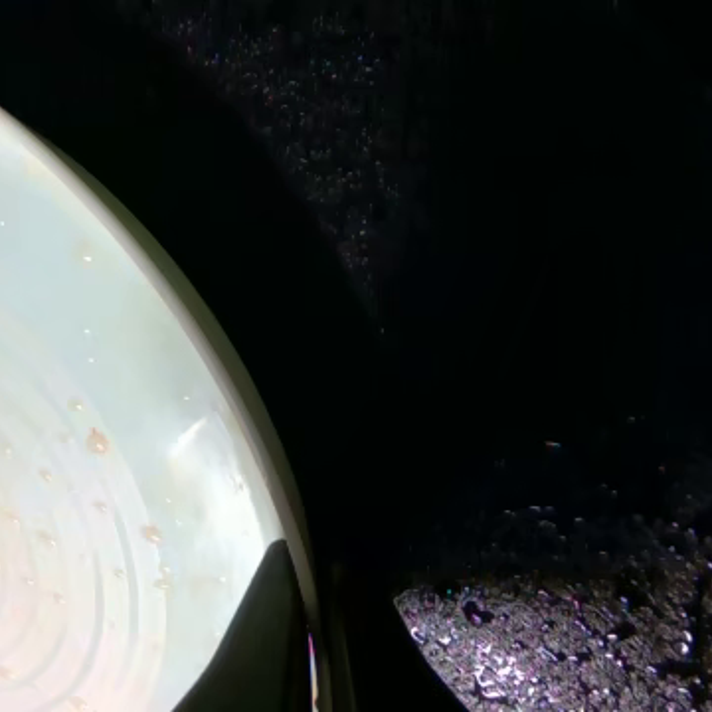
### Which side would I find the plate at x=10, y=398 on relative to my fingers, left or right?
left

